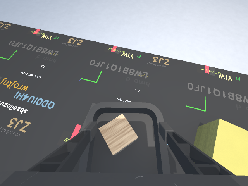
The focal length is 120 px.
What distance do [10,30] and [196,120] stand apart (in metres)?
0.393

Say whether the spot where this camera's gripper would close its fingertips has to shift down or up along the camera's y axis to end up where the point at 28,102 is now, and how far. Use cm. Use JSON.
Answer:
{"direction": "up", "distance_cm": 2.3}

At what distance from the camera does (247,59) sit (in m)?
1.248

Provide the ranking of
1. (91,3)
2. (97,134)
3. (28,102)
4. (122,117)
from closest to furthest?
(122,117)
(97,134)
(28,102)
(91,3)

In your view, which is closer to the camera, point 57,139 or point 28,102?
point 57,139

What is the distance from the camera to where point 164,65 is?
8.60 inches

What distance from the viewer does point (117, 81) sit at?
0.203 meters

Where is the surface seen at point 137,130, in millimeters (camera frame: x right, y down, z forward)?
(17, 50, 164)

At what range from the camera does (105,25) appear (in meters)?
1.479

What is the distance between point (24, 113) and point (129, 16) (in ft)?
5.681

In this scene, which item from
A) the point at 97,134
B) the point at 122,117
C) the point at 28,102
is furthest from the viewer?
the point at 28,102

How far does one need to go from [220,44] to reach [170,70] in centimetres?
157.4

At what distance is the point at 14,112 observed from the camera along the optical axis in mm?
178

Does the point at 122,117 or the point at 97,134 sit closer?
the point at 122,117

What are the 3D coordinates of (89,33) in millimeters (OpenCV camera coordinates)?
(-395, -689, 1414)

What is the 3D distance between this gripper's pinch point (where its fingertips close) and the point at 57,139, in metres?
0.098

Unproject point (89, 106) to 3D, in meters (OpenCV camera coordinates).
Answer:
(-0.052, 0.019, 0.183)

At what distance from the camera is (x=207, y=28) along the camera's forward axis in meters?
1.464

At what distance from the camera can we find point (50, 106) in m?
0.182

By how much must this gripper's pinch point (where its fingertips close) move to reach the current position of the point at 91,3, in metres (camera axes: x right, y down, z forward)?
(-0.459, -1.258, 1.551)

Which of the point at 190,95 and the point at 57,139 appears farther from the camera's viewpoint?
the point at 190,95

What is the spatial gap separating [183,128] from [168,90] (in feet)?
0.200

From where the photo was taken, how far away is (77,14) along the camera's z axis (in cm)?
157.9

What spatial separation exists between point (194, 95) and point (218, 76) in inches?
2.42

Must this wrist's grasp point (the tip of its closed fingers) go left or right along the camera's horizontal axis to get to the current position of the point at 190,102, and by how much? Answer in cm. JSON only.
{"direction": "right", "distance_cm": 9.7}

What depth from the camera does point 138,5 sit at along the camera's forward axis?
1.675 m

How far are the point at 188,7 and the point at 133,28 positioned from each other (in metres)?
0.887
